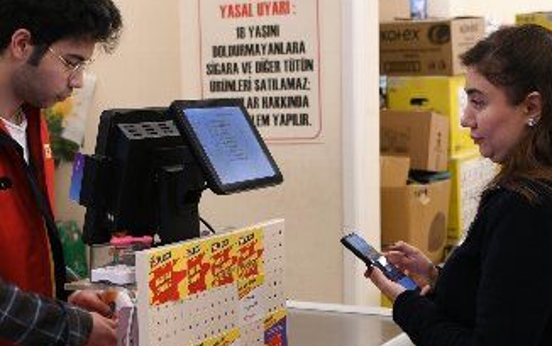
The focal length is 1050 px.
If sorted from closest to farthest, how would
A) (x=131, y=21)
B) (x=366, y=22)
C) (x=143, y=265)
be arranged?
(x=143, y=265) < (x=366, y=22) < (x=131, y=21)

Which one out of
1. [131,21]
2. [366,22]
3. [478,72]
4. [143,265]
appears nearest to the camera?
[143,265]

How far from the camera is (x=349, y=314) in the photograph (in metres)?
2.98

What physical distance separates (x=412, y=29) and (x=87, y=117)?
5.14 feet

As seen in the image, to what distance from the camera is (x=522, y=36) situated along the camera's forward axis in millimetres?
1920

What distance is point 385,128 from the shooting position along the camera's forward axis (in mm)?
4673

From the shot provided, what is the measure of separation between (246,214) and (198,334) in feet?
7.63

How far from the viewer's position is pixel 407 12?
6607 millimetres

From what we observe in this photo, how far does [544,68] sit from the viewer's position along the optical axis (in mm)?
1893

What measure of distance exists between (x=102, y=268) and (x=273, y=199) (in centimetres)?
219

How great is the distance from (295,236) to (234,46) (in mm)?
753

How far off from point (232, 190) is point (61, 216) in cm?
329

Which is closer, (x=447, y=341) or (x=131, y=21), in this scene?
(x=447, y=341)

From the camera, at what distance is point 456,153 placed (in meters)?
4.90

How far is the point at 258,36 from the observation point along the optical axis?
397 centimetres

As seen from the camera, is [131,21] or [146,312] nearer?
[146,312]

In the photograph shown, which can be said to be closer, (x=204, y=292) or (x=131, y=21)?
(x=204, y=292)

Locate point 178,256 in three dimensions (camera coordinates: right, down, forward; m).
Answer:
(-0.16, 0.14, 1.73)

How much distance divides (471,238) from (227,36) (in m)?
2.30

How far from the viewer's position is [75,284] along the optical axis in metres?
2.31

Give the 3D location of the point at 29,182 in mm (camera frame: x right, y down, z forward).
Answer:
(-503, 21, 2188)

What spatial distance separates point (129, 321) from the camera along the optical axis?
68.8 inches

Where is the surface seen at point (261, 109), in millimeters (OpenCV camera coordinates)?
(-52, -237, 3993)
